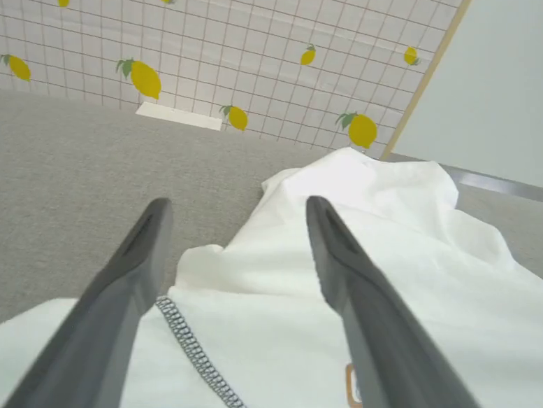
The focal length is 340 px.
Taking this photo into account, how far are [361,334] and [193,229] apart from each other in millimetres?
190

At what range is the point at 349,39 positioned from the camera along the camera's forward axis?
0.788 m

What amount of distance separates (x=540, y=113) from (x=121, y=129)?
129.9cm

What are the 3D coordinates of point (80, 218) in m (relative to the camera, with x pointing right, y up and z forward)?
(-0.135, -0.011, 0.226)

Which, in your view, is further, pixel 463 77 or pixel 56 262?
pixel 463 77

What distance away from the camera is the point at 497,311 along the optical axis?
26.7 cm

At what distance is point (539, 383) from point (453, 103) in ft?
3.434

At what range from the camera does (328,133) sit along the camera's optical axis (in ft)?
3.075

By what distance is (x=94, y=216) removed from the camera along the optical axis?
23.0cm

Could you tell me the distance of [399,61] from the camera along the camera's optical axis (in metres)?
0.825

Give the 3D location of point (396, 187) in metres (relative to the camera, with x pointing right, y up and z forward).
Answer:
(0.120, 0.017, 0.346)

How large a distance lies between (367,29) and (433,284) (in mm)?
691

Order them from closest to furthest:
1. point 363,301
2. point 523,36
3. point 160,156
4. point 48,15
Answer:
point 363,301 → point 160,156 → point 48,15 → point 523,36

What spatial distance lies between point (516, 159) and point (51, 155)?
1.419 meters

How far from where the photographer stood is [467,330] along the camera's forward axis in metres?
0.248

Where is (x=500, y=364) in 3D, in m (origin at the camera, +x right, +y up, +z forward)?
(0.145, -0.102, 0.237)

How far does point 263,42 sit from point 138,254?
0.801m

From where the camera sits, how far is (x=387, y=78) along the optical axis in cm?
84.9

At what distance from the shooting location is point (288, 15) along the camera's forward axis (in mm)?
750

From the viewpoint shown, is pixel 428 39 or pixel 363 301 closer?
pixel 363 301

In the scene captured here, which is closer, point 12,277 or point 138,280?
point 138,280

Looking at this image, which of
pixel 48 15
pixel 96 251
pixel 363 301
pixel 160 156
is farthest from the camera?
pixel 48 15

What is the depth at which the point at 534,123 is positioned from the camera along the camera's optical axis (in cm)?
116.1
